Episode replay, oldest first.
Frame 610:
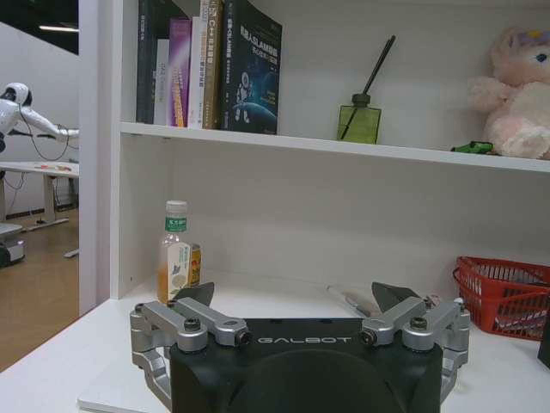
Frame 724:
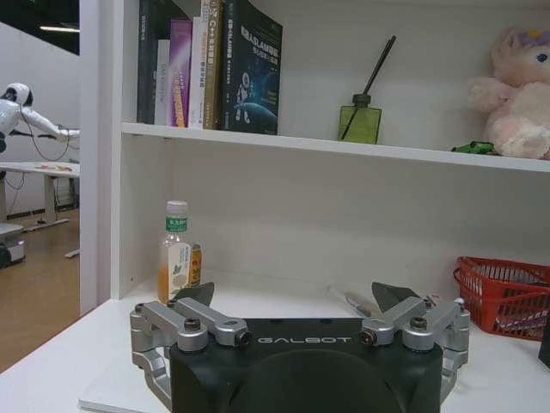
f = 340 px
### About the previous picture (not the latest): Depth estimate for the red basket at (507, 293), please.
Roughly 62.2 cm from the viewpoint.

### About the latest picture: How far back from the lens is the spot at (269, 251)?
Around 83.6 cm.

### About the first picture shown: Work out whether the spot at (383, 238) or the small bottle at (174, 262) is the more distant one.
Looks like the spot at (383, 238).

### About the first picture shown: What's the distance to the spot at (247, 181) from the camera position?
81.5 cm, roughly.

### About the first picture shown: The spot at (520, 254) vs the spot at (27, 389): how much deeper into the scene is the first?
Around 36.9 cm, I think.

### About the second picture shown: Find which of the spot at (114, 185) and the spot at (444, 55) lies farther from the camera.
The farther one is the spot at (444, 55).

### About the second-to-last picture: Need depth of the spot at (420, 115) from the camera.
Maybe 74.9 cm.

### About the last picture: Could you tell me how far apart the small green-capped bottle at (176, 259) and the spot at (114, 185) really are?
Best guess: 17.5 cm.

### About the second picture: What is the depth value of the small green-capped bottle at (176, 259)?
63.4 cm, roughly.

